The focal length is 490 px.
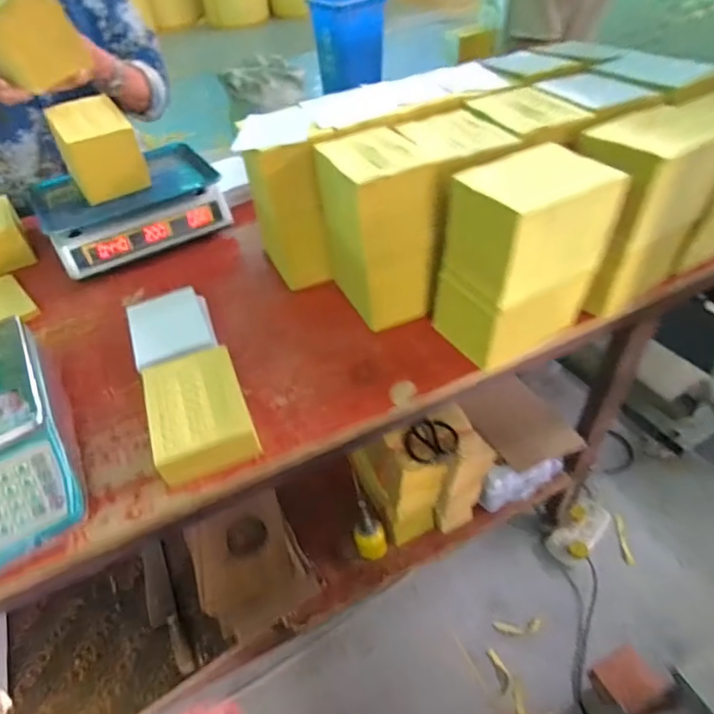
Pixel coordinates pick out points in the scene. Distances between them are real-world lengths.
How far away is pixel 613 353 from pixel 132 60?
3.884ft

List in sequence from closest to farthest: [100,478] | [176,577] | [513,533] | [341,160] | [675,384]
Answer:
[100,478] < [341,160] < [176,577] < [513,533] < [675,384]

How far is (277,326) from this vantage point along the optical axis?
0.783 meters

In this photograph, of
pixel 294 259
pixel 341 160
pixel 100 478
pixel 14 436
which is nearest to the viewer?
pixel 14 436

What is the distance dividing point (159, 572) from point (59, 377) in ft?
1.734

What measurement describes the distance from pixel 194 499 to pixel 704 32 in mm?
1097

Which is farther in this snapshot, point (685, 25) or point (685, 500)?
point (685, 500)

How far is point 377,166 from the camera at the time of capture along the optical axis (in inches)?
25.32

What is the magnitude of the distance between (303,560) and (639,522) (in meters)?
1.119

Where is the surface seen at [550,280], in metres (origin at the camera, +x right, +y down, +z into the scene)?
(0.237, -0.094, 0.615)

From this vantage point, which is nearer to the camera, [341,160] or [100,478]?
[100,478]

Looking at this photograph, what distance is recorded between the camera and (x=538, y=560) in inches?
52.60

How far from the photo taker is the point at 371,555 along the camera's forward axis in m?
0.989

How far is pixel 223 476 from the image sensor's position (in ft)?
1.906

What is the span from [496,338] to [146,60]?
3.483 feet

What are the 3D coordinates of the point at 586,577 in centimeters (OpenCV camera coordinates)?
(59.5, 57.3, 130.5)

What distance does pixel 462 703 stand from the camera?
115.7cm

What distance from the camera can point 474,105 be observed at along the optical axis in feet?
2.462

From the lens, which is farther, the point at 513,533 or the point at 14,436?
the point at 513,533

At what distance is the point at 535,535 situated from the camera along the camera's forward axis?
4.449ft

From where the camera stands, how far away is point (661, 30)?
900mm

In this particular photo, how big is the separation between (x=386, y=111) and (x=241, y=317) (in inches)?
15.34

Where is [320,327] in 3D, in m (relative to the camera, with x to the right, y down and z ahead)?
(-0.058, -0.047, 0.769)
